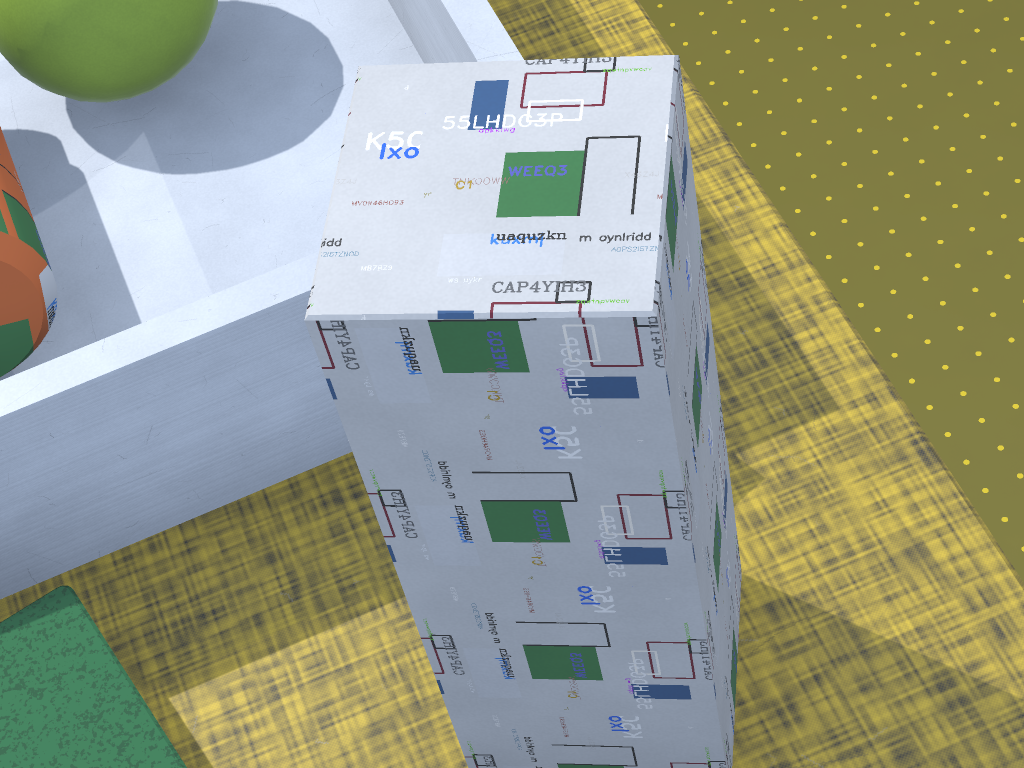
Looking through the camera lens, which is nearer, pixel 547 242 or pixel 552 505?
pixel 547 242

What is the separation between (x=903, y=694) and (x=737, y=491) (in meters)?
0.081

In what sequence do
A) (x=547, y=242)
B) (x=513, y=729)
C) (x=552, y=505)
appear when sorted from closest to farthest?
(x=547, y=242) → (x=552, y=505) → (x=513, y=729)

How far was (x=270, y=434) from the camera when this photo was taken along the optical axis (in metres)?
0.616

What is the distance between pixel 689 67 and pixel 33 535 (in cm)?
105.8

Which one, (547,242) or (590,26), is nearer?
(547,242)

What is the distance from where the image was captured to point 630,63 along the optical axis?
1.409 ft

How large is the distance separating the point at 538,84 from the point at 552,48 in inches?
12.05

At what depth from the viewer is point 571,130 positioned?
420 mm

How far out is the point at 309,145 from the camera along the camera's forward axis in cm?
71.5

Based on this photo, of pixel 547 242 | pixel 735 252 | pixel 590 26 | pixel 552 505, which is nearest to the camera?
pixel 547 242

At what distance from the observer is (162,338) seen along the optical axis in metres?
0.576

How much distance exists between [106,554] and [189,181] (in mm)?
150

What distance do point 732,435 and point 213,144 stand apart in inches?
8.76

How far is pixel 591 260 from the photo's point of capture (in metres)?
0.399

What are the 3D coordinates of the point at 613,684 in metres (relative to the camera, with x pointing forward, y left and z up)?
(0.505, -0.025, -0.073)

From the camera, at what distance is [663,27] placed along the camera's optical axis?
1619 mm

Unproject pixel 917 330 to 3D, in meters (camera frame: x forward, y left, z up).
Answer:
(1.403, -0.274, 0.036)

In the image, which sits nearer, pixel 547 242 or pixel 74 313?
pixel 547 242

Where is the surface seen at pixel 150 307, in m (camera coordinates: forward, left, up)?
(0.681, 0.119, 0.025)

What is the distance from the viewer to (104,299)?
27.02 inches

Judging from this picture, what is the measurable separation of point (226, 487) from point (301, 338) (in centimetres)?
6.2

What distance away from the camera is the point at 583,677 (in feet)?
1.652
